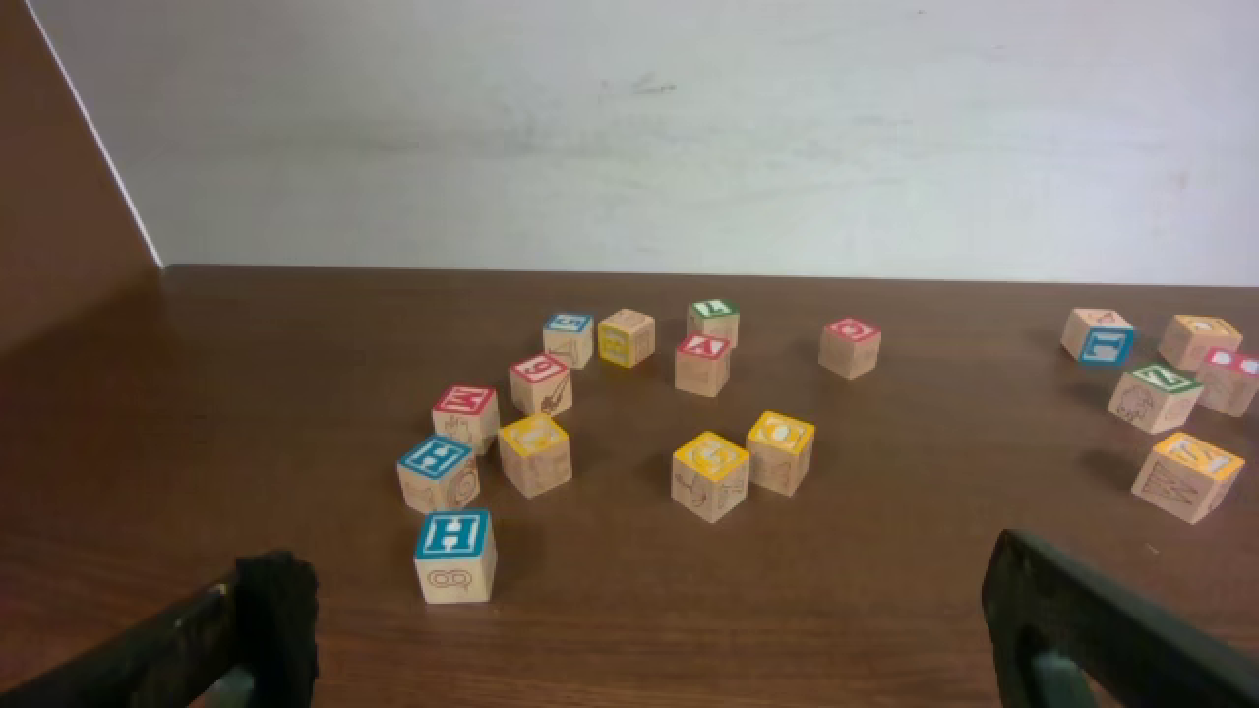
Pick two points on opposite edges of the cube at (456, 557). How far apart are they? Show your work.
Physical size: about 4.1 cm
Opposite edges: (456, 512), (456, 602)
Size in pixels = 602 - 512 = 90 px
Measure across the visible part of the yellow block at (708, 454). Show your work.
Physical size: about 2.9 cm
Opposite edges: (686, 444), (734, 467)
Size in pixels = sqrt((734 - 686)^2 + (467 - 444)^2) = 53 px
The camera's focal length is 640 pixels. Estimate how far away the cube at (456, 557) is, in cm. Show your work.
Distance from the camera = focal length * physical size / size in pixels = 640 * 4.1 / 90 = 29.2 cm
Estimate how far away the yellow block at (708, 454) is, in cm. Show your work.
Distance from the camera = focal length * physical size / size in pixels = 640 * 2.9 / 53 = 35.0 cm
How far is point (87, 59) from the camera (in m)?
0.58
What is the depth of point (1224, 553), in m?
0.32
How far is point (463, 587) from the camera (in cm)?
28.8
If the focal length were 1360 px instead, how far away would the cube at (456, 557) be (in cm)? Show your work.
Distance from the camera = focal length * physical size / size in pixels = 1360 * 4.1 / 90 = 62.0 cm
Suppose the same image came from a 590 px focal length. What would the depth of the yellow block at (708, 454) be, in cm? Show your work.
Distance from the camera = focal length * physical size / size in pixels = 590 * 2.9 / 53 = 32.3 cm
